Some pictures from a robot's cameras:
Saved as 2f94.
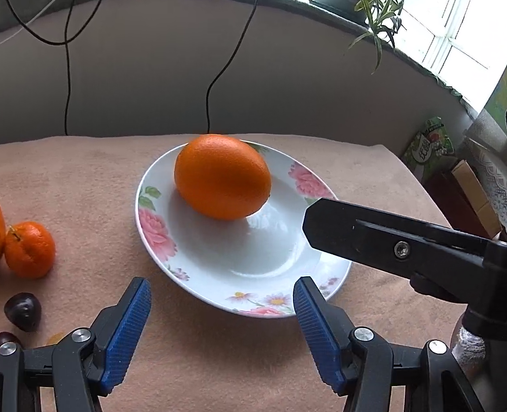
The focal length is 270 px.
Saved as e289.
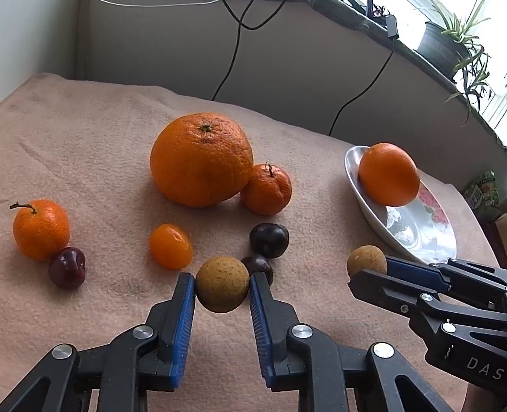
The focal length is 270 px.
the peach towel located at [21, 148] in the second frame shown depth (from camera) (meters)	0.163
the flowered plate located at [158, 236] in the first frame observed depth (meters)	0.173
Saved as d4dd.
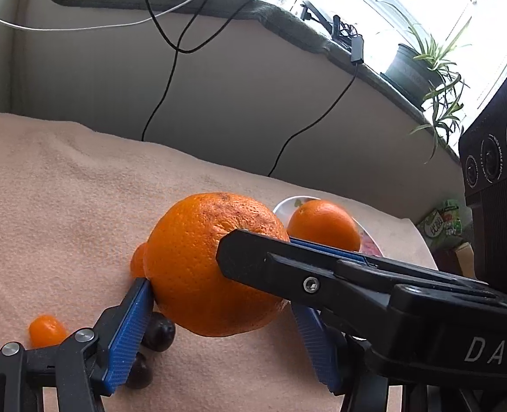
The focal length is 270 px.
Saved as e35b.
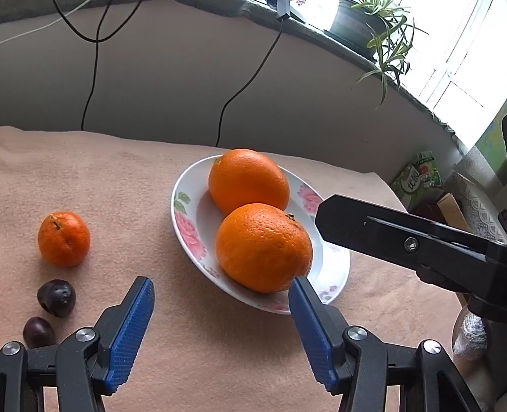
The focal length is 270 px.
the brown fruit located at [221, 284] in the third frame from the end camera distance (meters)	0.110
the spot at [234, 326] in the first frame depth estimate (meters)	0.171
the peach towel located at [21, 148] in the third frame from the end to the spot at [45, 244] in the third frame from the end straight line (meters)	0.119
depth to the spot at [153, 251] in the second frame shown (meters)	0.150
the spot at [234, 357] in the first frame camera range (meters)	0.155
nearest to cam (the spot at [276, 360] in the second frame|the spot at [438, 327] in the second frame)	spot at [276, 360] in the second frame
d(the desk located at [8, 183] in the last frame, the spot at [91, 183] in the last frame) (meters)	0.087
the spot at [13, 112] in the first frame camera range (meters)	0.280
